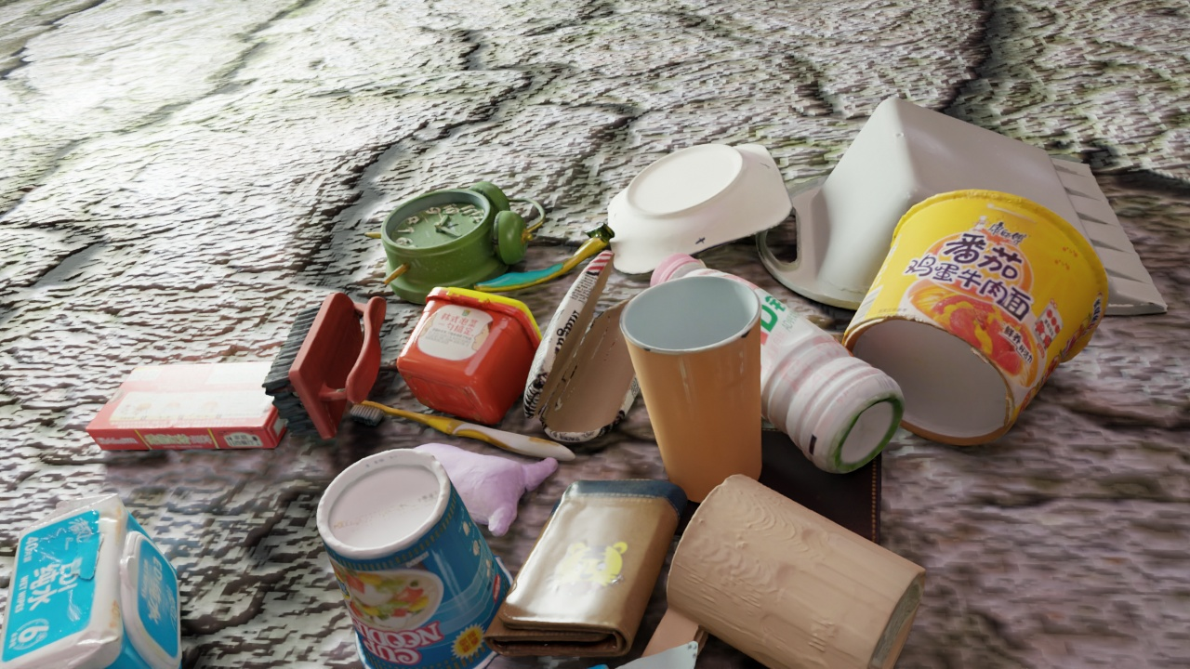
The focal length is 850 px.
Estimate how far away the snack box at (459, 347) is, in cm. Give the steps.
Opposite edges: (490, 293), (449, 414)
Real size parallel to the image plane ≈ 9.5 cm
Size in pixels = √((490 - 449)² + (414 - 293)²) = 128 px
Distance from the camera = focal length · real size / size in pixels = 850 · 9.5 / 128 = 63.1 cm
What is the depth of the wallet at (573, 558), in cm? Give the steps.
Opposite edges: (625, 479), (555, 657)
Real size parallel to the image plane ≈ 10.7 cm
Size in pixels = √((625 - 555)² + (657 - 479)²) = 191 px
Distance from the camera = focal length · real size / size in pixels = 850 · 10.7 / 191 = 47.6 cm
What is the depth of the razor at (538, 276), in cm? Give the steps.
Opposite edges: (481, 291), (612, 230)
Real size parallel to the image plane ≈ 12.7 cm
Size in pixels = √((612 - 481)² + (291 - 230)²) = 145 px
Distance from the camera = focal length · real size / size in pixels = 850 · 12.7 / 145 = 74.4 cm
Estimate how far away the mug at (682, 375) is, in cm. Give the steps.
Opposite edges: (690, 277), (753, 479)
Real size parallel to the image plane ≈ 12.5 cm
Size in pixels = √((753 - 690)² + (479 - 277)²) = 212 px
Distance from the camera = focal length · real size / size in pixels = 850 · 12.5 / 212 = 50.1 cm
